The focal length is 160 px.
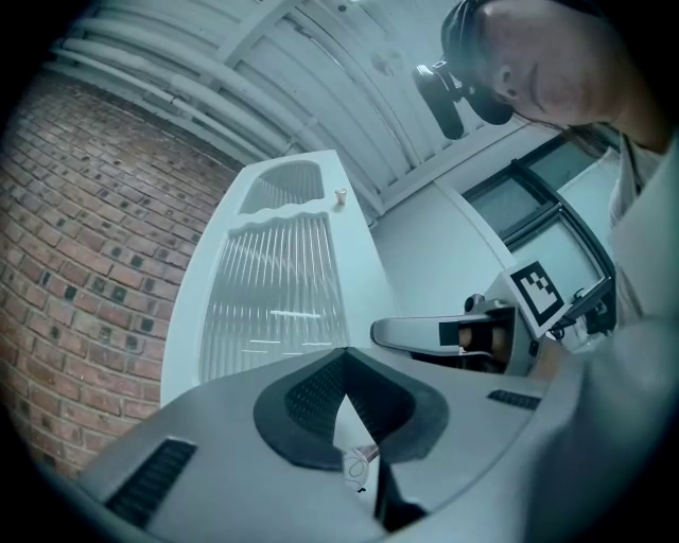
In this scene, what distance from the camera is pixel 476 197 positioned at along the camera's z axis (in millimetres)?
1351

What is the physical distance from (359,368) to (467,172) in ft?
6.49

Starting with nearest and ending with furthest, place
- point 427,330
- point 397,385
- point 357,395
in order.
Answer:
point 397,385 < point 357,395 < point 427,330

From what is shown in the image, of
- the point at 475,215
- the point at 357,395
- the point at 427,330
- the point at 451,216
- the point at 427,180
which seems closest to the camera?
the point at 357,395

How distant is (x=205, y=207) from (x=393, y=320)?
33.36 inches

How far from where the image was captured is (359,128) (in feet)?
3.60

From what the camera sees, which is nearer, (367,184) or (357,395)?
(357,395)

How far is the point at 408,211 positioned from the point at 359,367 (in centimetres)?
167.9

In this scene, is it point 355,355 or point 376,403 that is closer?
point 376,403

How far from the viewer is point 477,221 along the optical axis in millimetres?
1012

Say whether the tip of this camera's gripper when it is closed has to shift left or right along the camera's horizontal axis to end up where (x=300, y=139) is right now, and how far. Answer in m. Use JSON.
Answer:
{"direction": "left", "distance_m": 0.268}

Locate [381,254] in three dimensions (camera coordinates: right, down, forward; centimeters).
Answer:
(39.0, -16.2, 154.2)

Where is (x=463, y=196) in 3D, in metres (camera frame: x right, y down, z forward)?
(1.317, -0.802, 1.404)

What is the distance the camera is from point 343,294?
16.5 cm

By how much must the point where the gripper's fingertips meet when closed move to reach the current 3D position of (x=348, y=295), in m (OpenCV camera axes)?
(-0.001, -0.027, 0.054)

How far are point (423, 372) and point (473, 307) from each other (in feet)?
0.42

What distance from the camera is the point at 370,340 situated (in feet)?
0.46

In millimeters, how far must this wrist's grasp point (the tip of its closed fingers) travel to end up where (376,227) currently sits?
1714

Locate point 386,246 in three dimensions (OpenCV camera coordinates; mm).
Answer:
(443, -235, 1533)

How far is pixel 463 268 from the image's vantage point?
1009mm

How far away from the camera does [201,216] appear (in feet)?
1.74

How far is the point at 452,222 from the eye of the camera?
1161 millimetres

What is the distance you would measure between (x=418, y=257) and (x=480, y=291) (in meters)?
0.55

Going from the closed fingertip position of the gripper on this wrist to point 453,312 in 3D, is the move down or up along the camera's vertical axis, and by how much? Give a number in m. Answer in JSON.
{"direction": "down", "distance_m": 0.238}

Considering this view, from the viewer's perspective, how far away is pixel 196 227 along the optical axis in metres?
0.50

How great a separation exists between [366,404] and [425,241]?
143.0 centimetres

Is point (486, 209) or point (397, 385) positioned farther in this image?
point (486, 209)
